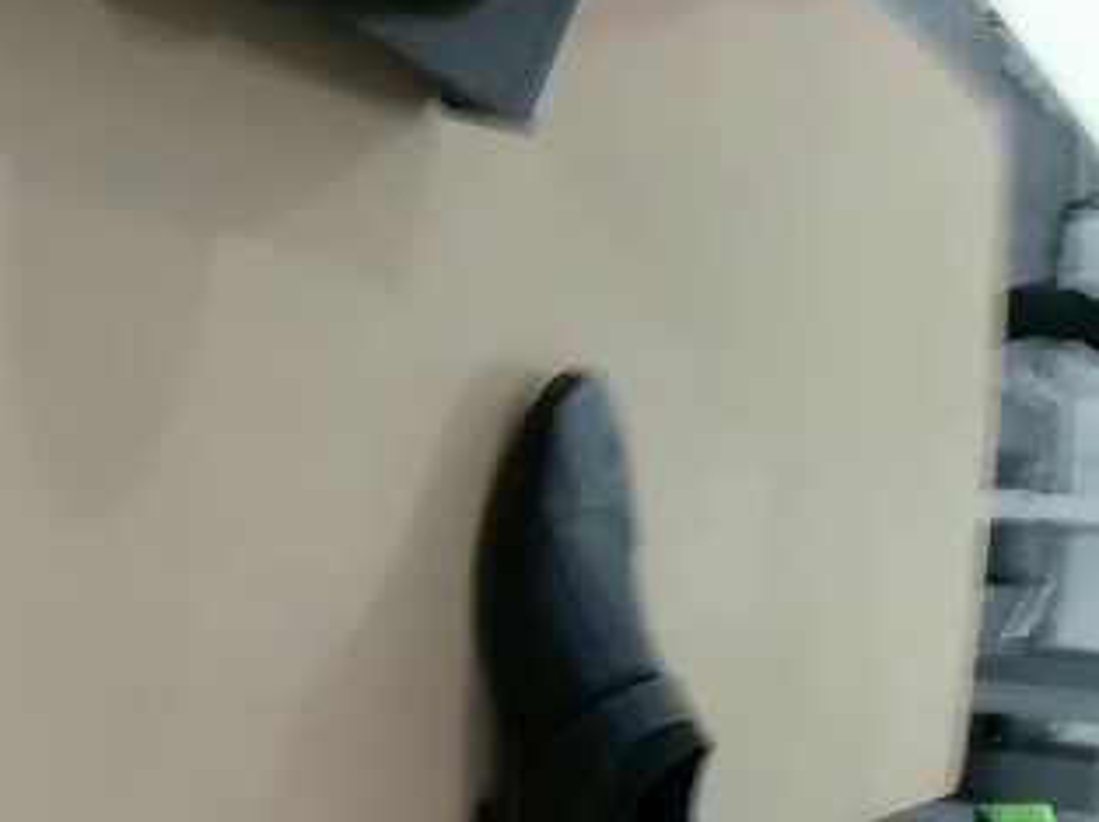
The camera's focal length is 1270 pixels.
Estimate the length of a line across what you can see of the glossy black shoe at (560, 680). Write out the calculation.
Real size ~ 8.4 cm
Edges: (489, 677), (675, 685)
Size in pixels = sqrt((675 - 489)**2 + (685 - 677)**2) = 186 px
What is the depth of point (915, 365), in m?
0.92
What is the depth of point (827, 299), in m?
0.80
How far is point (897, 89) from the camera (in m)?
0.86
